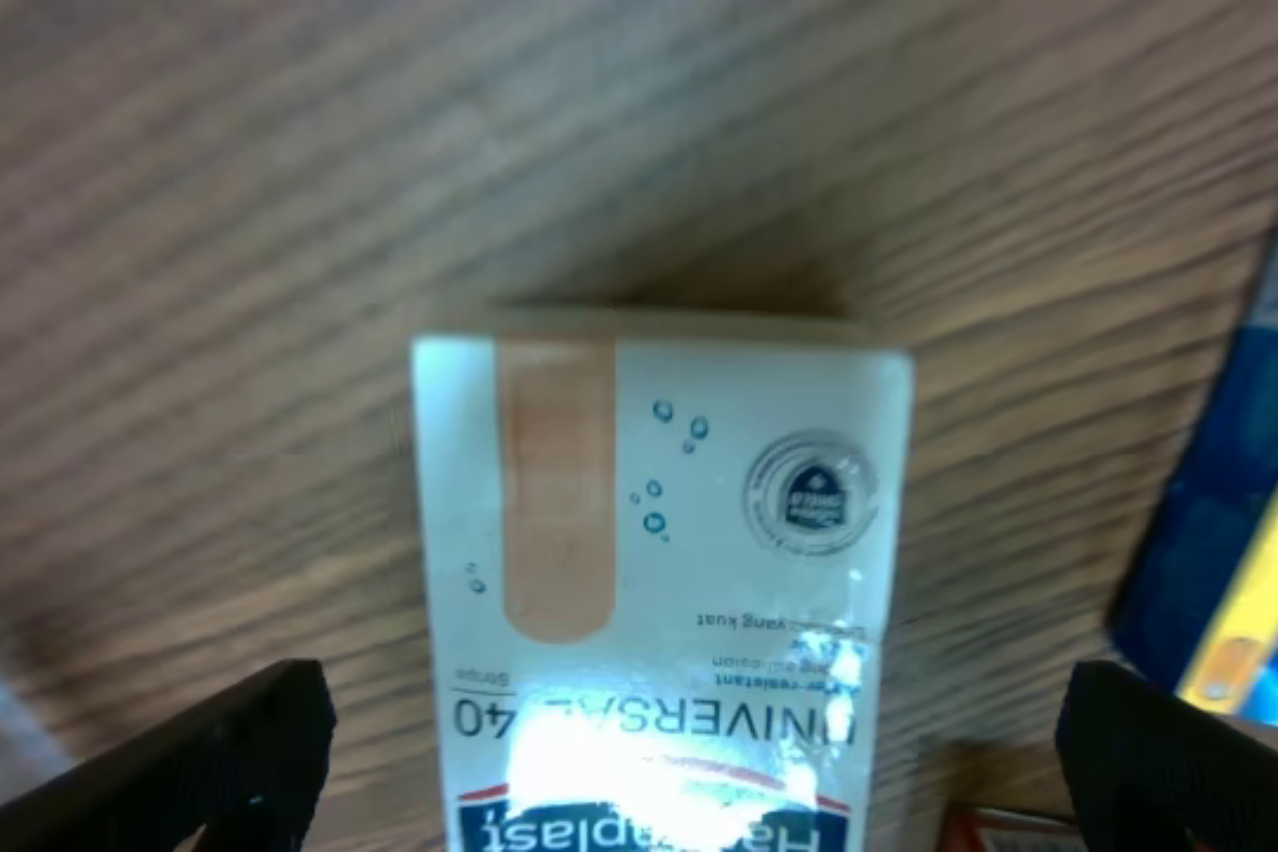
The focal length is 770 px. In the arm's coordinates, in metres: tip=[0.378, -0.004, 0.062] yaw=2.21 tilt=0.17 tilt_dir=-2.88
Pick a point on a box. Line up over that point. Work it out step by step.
Box: at (661, 457)
Where the gripper would land: (671, 571)
Gap right in the picture ~ -0.001 m
Gap up in the picture ~ 0.020 m
Picture right, in the arm's axes = (cos(yaw), sin(yaw)) = (cos(2.21), sin(2.21)) = (-0.597, 0.803)
Picture up, in the arm's axes = (-sin(yaw), cos(yaw)) = (-0.803, -0.597)
Move = gap right * picture right + gap up * picture up = -0.001 * (-0.597, 0.803) + 0.020 * (-0.803, -0.597) = (-0.015, -0.013) m
Target = tip + move = (0.378, -0.004) + (-0.015, -0.013) = (0.363, -0.017) m
Length of the move = sqrt((-0.015)**2 + (-0.013)**2) = 0.01985 m
Lined up before moving (within 0.02 m)? 0.01985 < 0.02, so yes
